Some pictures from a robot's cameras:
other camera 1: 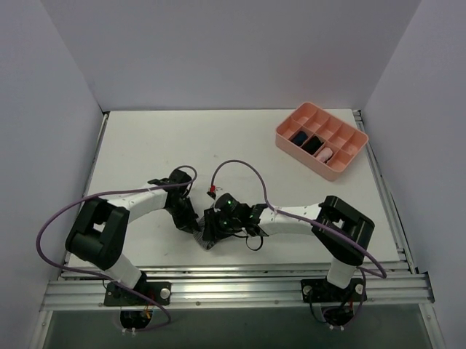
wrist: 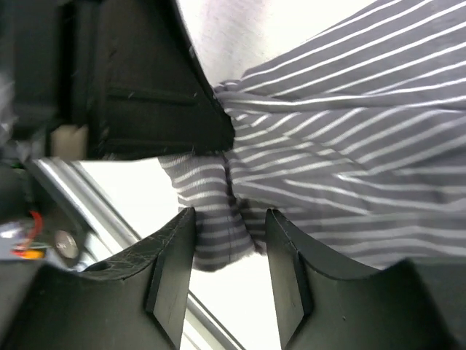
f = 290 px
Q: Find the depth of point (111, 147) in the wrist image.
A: 9.6 cm
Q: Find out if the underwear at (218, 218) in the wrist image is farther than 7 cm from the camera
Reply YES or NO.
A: YES
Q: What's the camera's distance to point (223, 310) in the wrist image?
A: 20.4 cm
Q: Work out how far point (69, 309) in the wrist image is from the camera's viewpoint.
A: 4.0 cm
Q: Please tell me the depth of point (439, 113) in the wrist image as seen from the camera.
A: 10.9 cm
